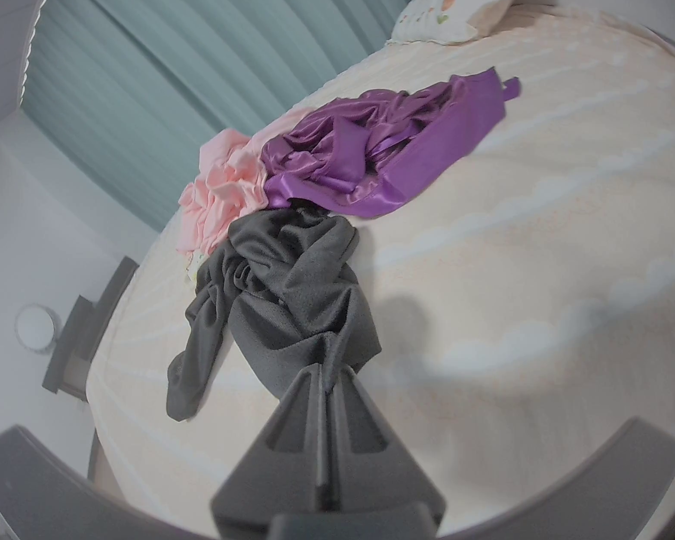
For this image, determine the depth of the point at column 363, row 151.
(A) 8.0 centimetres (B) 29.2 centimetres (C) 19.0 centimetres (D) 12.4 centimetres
C

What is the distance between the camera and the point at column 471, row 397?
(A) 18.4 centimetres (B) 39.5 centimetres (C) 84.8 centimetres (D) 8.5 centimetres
D

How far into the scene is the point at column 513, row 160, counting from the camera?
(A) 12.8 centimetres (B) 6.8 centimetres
A

